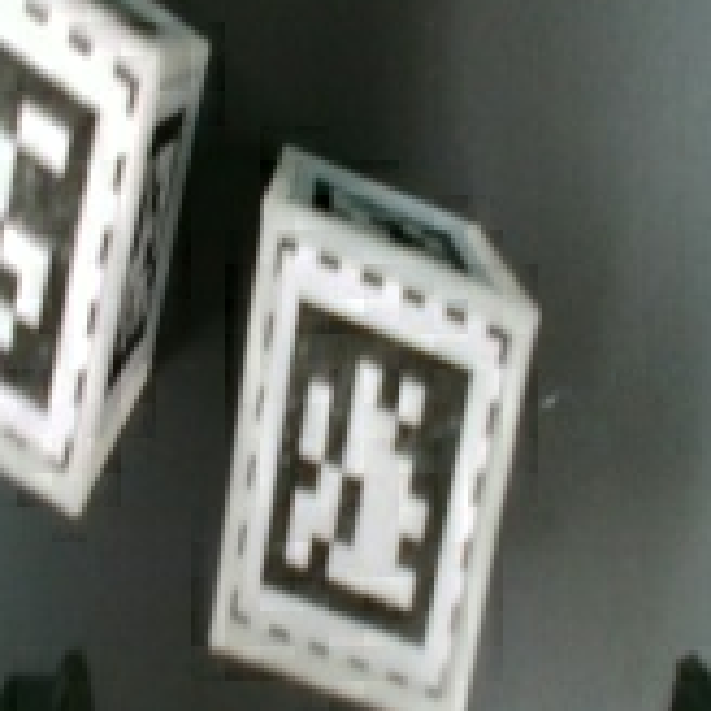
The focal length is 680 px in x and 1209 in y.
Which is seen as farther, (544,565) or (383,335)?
(544,565)

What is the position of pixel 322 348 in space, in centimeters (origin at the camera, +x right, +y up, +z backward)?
(-0.4, 0.0, -7.6)

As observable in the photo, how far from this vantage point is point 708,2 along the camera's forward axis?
0.102 metres

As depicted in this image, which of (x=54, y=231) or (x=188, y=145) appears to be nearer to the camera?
(x=54, y=231)

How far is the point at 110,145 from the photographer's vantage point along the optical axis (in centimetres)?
7.1

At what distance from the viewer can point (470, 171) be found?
0.341 ft

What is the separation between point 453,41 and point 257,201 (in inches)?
1.25

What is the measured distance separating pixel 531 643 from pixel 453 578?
1.67 inches

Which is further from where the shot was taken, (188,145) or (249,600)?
(188,145)

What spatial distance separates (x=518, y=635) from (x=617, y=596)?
0.66 inches

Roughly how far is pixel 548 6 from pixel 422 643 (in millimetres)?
56

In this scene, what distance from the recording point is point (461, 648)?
0.081 m

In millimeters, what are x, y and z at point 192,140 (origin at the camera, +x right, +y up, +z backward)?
(-24, 18, -101)

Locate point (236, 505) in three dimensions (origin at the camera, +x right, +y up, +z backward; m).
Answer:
(-0.014, -0.010, -0.077)

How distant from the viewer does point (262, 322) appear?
0.244 feet

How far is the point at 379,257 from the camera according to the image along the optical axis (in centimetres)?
7.4

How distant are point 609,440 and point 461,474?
4.4 centimetres

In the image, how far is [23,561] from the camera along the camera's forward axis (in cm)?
11.0

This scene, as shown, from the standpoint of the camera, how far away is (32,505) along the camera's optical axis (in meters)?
0.109

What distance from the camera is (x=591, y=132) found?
0.104 m
